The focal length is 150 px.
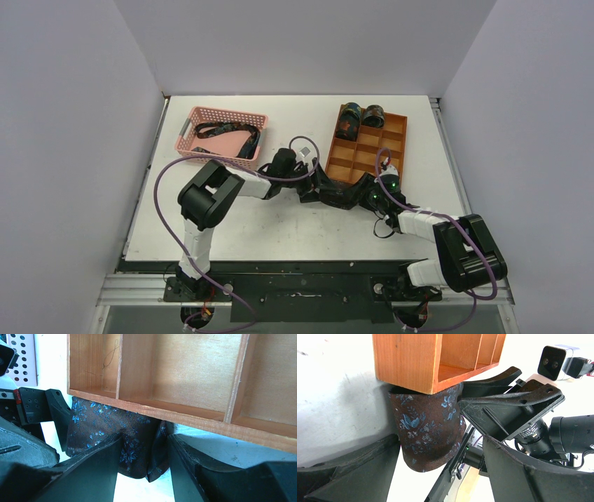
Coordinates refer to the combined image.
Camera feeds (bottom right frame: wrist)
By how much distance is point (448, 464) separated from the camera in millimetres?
399

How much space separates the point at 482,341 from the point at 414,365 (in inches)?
6.76

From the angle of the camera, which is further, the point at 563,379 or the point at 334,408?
the point at 563,379

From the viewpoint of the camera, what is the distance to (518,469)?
0.074 metres

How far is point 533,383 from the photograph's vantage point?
0.215 m

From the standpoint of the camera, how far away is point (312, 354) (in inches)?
2.88

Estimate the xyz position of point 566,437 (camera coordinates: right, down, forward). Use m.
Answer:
(0.179, 0.026, 0.220)

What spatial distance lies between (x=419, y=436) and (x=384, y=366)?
0.185ft

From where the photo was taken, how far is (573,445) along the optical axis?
0.217 metres

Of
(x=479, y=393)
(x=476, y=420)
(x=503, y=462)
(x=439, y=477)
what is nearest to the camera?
(x=503, y=462)

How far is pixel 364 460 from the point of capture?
0.287 feet

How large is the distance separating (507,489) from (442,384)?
77 millimetres

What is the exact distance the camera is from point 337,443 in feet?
0.324

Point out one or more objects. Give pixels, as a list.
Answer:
- partly rolled tie [427, 428]

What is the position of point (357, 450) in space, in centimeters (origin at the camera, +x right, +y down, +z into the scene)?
(-5.6, 2.0, 9.8)

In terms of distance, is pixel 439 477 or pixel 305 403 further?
pixel 439 477

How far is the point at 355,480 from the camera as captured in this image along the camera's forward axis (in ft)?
0.257

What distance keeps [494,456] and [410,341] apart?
94 millimetres
